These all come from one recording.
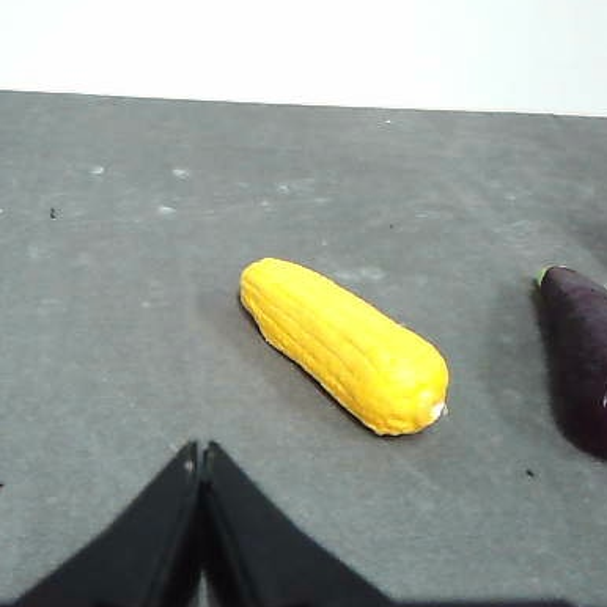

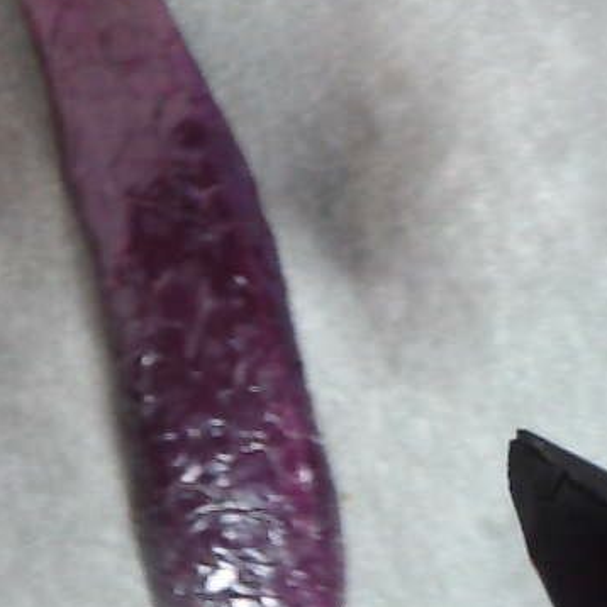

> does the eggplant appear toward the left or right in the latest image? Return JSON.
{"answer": "left"}
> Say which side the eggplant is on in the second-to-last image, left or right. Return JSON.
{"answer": "right"}
